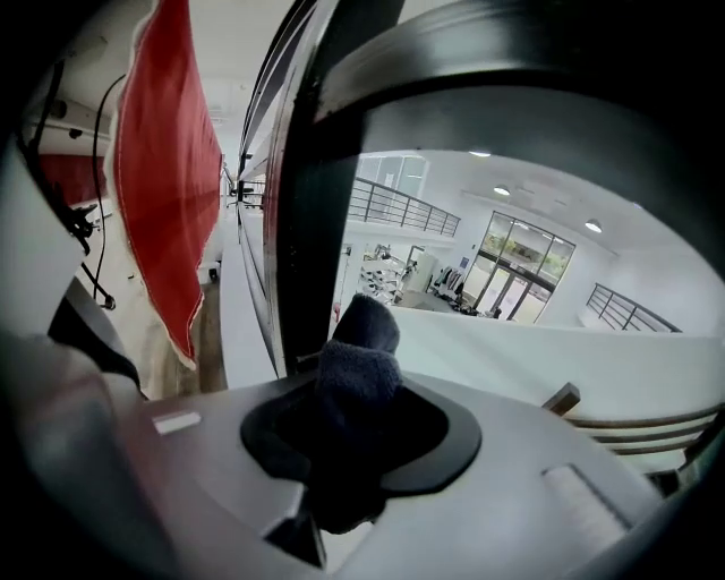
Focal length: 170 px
Along the camera's viewing axis, point x=231, y=259 is 0.93 m out.
The depth of point x=468, y=263 is 6.60 m.
In camera coordinates, point x=443, y=253 has a depth of 7.25 m.
From the lens, point x=423, y=316 is about 1.76 m away.
The distance between the lens and point x=515, y=304 is 5.53 m.
